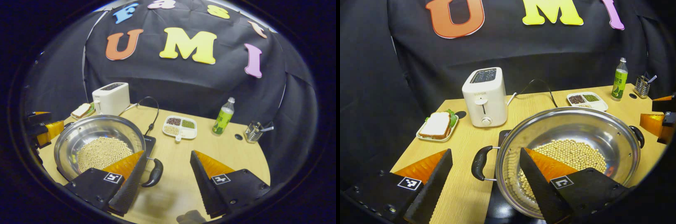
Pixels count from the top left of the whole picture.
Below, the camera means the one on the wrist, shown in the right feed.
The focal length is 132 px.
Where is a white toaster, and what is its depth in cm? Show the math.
Pixel: (484, 96)
Edge pixels: (464, 100), (505, 94)
Size in the image = √((505 - 464)² + (100 - 94)²) = 41 px
True size ≈ 12.3 cm
Distance = focal length × true size / size in the image = 132 × 12.3 / 41 = 39.6 cm
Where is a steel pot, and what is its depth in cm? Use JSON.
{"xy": [589, 124], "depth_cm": 23.5}
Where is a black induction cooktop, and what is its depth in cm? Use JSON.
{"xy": [502, 134], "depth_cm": 33.0}
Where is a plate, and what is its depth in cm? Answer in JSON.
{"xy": [439, 140], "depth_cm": 37.5}
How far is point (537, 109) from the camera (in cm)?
48.0
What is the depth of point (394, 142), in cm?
56.0
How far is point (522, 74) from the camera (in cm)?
63.2
